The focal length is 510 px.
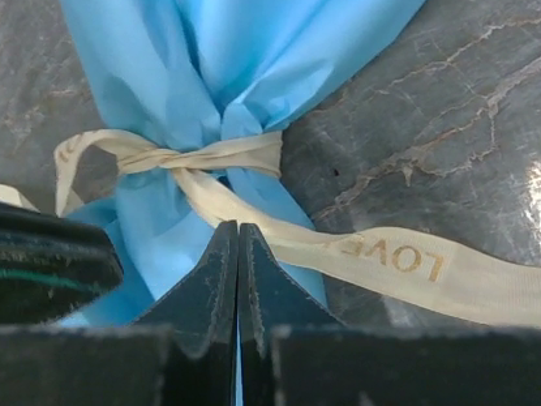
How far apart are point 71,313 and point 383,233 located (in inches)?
4.18

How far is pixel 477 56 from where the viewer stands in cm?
19.0

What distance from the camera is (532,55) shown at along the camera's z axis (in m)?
0.183

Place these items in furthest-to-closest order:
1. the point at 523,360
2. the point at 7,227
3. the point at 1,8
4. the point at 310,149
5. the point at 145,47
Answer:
the point at 1,8
the point at 310,149
the point at 145,47
the point at 7,227
the point at 523,360

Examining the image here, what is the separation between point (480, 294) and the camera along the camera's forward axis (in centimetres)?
19.2

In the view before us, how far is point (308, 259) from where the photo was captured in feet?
0.577

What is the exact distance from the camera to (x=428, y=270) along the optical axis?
18.7 cm

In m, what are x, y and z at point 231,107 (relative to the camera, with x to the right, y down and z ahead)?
(-0.014, -0.034, 0.181)

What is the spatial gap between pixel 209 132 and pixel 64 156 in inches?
2.24

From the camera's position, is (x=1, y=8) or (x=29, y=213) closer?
(x=29, y=213)

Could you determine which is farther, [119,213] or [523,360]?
[119,213]

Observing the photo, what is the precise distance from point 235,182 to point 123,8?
69 mm

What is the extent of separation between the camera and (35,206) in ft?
0.906

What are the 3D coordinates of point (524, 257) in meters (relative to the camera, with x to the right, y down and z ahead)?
(0.092, 0.019, 0.190)

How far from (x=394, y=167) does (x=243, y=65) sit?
0.073m

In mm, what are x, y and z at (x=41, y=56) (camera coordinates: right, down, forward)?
(-126, -80, 268)

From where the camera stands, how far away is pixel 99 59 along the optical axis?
16.9cm

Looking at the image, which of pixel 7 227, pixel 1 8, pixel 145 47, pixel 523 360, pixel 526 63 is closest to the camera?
pixel 523 360

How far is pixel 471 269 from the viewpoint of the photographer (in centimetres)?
19.2

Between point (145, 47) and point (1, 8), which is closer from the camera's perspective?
point (145, 47)

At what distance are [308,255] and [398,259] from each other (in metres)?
0.033

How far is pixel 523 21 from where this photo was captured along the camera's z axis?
0.183 m

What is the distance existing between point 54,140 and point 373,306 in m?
0.184
